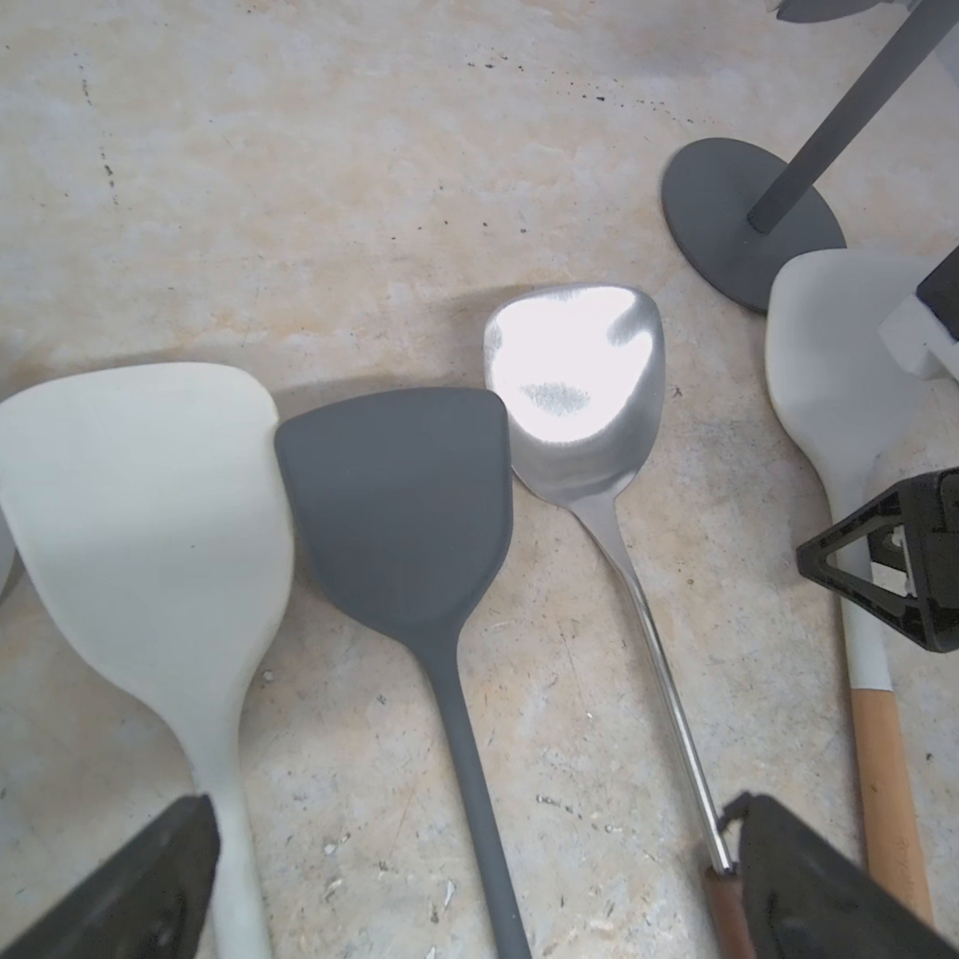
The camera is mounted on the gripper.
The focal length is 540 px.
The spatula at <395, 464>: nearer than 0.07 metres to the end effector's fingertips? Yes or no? no
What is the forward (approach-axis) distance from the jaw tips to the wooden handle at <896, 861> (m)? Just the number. 0.082
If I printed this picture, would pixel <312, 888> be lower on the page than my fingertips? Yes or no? yes
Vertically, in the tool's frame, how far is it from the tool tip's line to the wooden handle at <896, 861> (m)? down by 0.148
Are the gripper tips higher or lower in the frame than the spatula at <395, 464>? lower
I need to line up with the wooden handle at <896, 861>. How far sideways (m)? right by 0.192
